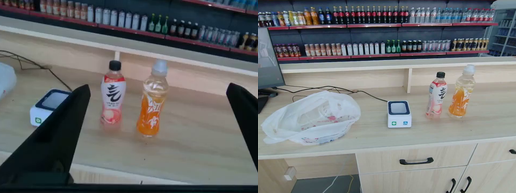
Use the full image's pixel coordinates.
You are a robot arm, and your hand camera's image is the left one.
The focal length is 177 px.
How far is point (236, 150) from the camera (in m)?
0.526
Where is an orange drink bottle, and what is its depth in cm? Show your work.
Position in the image: (152, 100)
Opposite edges: (142, 95), (164, 100)
Size in the image = √((164 − 142)² + (100 − 95)²) = 23 px
Physical size ≈ 5.4 cm
Depth = focal length × physical size / size in the image = 177 × 5.4 / 23 = 41.6 cm
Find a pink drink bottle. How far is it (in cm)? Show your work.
Position in the image: (113, 95)
Opposite edges: (101, 92), (124, 92)
Size in the image = 124 − 101 = 23 px
Physical size ≈ 5.5 cm
Depth = focal length × physical size / size in the image = 177 × 5.5 / 23 = 42.3 cm
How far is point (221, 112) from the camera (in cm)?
67.3
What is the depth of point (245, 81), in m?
0.744
